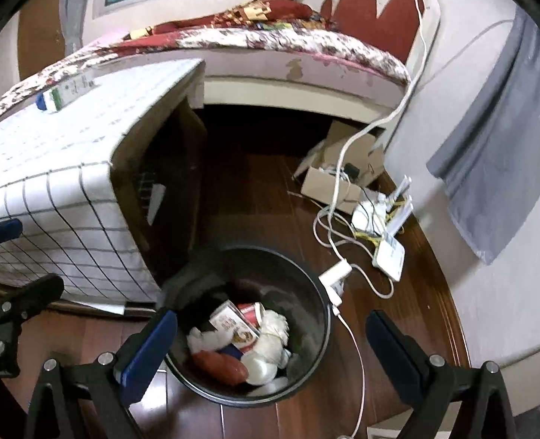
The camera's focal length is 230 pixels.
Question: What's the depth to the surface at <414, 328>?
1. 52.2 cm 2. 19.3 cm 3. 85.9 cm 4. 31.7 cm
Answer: 1. 52.2 cm

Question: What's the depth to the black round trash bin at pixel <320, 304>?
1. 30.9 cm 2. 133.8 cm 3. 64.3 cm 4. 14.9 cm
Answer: 1. 30.9 cm

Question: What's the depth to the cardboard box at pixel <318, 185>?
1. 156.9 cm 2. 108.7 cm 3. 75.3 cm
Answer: 3. 75.3 cm

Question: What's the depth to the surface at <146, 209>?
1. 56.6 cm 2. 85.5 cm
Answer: 1. 56.6 cm

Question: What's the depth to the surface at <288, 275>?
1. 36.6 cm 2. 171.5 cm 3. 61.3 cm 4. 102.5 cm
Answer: 1. 36.6 cm

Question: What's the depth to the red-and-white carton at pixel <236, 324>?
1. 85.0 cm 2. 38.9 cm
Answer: 2. 38.9 cm

